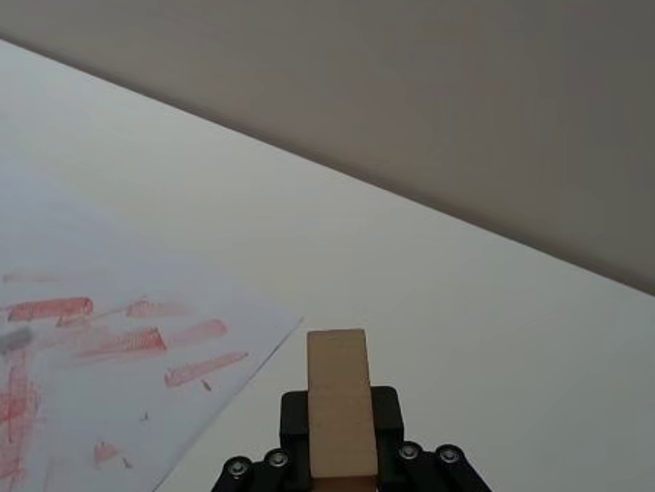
Prompt: I need to know which of the light tan stamp and pixel [244, 273] is farther from the camera.
Response: pixel [244, 273]

Prompt: At what distance from the camera does pixel [366, 138] appear, in centimeters?
Response: about 41.0 cm

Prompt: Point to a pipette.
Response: not found

